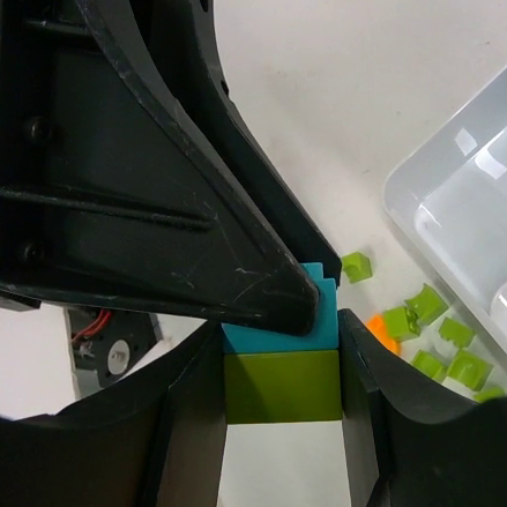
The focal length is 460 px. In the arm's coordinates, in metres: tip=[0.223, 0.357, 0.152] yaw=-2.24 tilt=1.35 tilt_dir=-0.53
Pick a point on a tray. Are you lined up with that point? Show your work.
Tray: pixel (483, 199)
Where the gripper would land, going straight down: (286, 319)
Gap right in the image ≈ 0.048 m
Gap up in the image ≈ 0.094 m
Image right, in the arm's axes = (cos(yaw), sin(yaw)) = (cos(-2.24), sin(-2.24)) = (-0.620, -0.784)
Image up, in the arm's axes = (-sin(yaw), cos(yaw)) = (0.784, -0.620)
Move = gap right × image right + gap up × image up = 0.048 × (-0.620, -0.784) + 0.094 × (0.784, -0.620) = (0.044, -0.096) m
Target = tip + move = (0.223, 0.357) + (0.044, -0.096) = (0.267, 0.261) m
Length of the move = √(0.044² + (-0.096)²) = 0.106 m
Lined up (within 0.02 m)? 0.106 ≥ 0.02, so no
